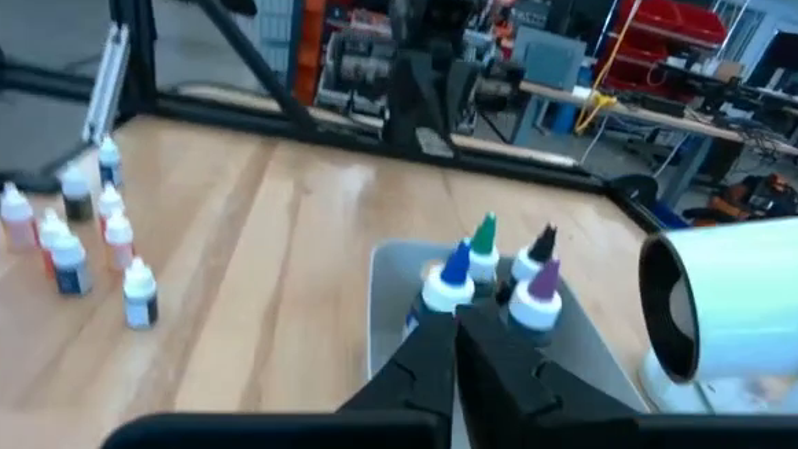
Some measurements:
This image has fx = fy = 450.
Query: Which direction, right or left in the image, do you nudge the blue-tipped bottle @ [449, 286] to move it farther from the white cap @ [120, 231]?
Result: right
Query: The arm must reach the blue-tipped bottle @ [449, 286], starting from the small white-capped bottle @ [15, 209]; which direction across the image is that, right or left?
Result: right
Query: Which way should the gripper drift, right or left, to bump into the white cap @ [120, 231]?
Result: left
